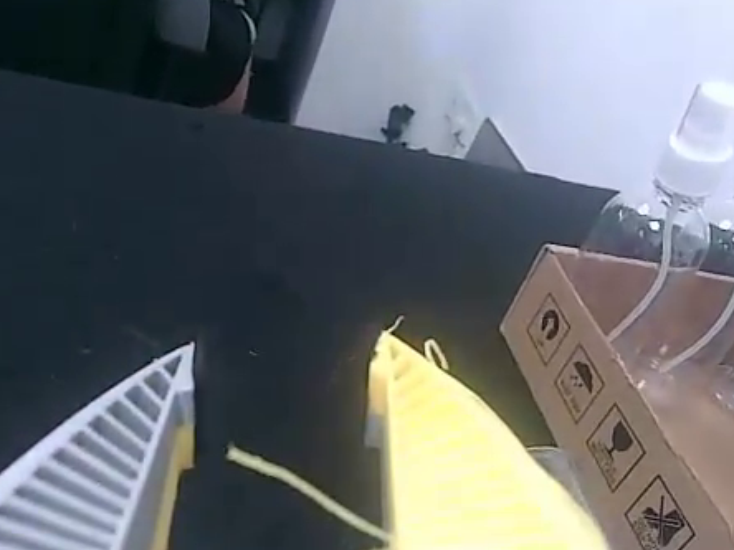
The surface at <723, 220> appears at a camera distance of 362mm.
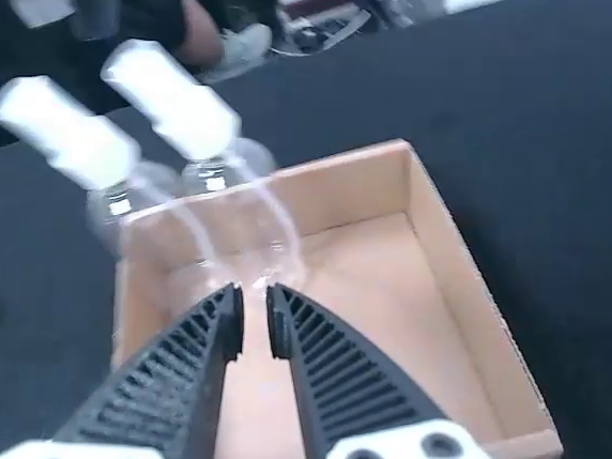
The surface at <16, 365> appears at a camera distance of 308mm.
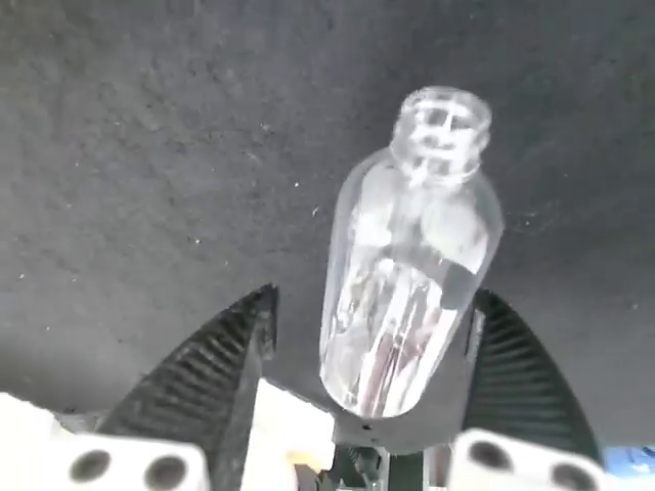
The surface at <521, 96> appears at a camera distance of 111mm.
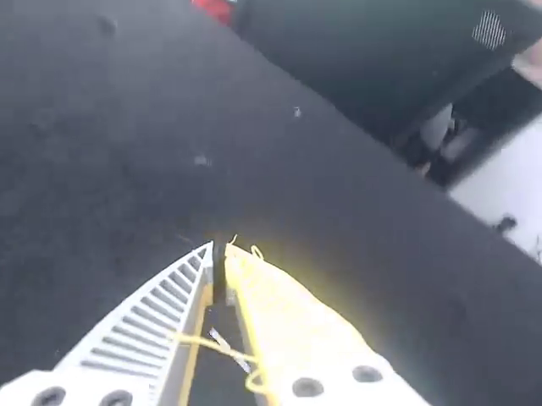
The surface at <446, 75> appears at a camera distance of 680mm.
